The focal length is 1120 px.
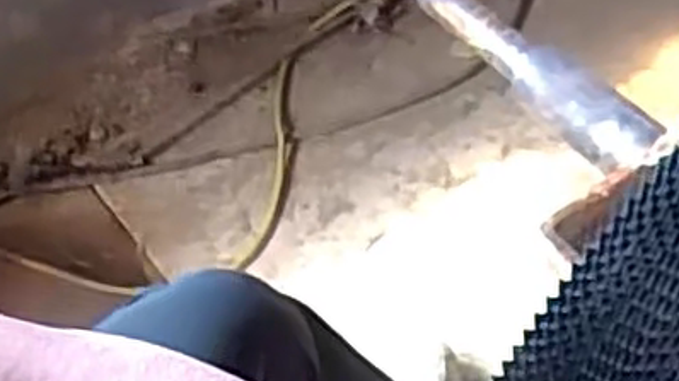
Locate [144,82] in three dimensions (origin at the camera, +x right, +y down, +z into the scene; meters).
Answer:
(-0.245, -0.135, 1.395)

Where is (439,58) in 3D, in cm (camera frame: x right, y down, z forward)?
(12.2, -16.1, 137.5)

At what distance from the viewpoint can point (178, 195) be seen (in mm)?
1272

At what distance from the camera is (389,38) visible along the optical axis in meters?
1.402

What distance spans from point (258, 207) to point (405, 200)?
0.539 feet

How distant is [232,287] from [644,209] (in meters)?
0.287

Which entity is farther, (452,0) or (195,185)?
(195,185)

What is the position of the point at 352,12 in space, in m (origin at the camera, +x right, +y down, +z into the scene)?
(0.016, -0.227, 1.433)

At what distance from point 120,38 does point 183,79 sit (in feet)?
0.309

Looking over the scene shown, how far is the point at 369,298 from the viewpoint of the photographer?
1.176 metres

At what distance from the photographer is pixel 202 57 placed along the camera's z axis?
141.2 centimetres

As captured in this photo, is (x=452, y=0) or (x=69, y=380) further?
(x=452, y=0)

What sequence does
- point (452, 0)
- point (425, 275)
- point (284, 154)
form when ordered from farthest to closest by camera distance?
point (284, 154) > point (425, 275) > point (452, 0)

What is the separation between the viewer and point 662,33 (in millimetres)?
1500

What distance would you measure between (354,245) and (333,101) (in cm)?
23.3

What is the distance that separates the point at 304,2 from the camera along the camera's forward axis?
4.769 feet

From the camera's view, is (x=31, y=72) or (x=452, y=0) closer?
(x=452, y=0)

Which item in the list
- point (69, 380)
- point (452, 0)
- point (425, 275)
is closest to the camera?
point (69, 380)

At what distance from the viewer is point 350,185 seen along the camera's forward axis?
1.259 meters

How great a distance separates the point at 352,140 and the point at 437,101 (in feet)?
0.385

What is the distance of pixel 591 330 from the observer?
0.389 metres

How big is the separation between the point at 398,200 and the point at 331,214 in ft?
0.249

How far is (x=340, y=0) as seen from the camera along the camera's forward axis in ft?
4.736
